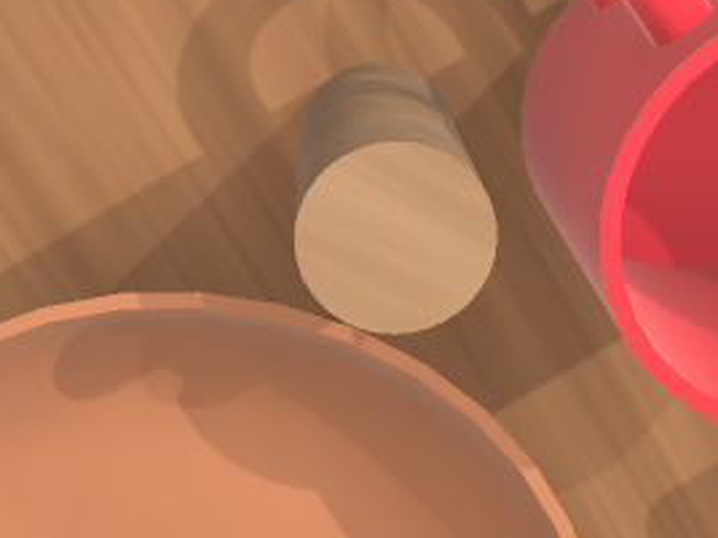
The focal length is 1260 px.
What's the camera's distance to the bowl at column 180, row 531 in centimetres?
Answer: 28.4
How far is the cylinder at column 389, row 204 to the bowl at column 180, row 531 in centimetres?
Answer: 12.3
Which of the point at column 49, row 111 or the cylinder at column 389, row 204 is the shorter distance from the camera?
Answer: cylinder at column 389, row 204
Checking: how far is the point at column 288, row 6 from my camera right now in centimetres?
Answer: 25.0
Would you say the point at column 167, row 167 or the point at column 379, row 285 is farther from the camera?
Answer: point at column 167, row 167
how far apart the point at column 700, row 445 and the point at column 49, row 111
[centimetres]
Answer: 16.0
